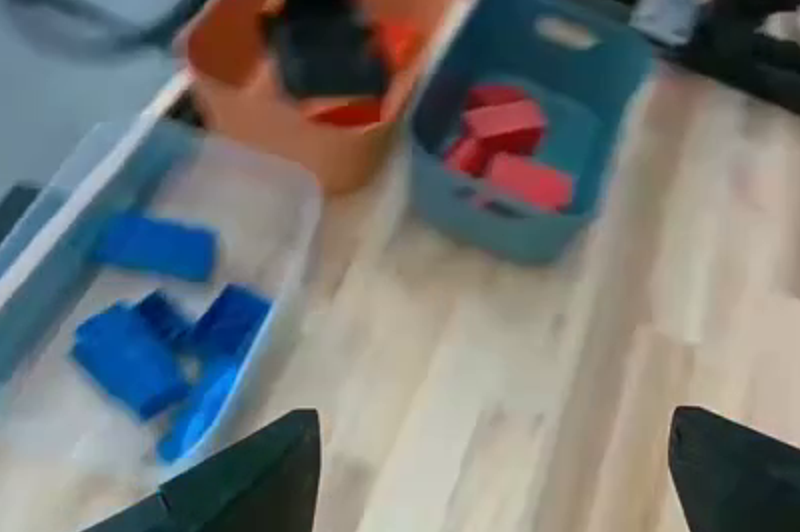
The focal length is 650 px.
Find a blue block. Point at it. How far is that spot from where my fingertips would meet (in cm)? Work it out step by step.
Where the fingertips would meet: pixel (494, 441), depth ~ 11.0 cm
Blue block: pixel (151, 245), depth ~ 41.1 cm
Forward = object depth - fingertip depth = 41.1 - 11.0 = 30.1 cm
Right of the fingertips ~ -19.0 cm
Down from the fingertips ~ -7.2 cm
Total distance = sqrt(forward**2 + right**2 + down**2) = sqrt(30.1**2 + (-19.0)**2 + (-7.2)**2) = 36.3 cm
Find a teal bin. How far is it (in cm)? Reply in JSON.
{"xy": [533, 43], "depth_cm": 52.7}
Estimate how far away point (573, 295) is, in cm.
47.6
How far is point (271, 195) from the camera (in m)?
0.471
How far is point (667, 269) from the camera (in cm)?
50.2
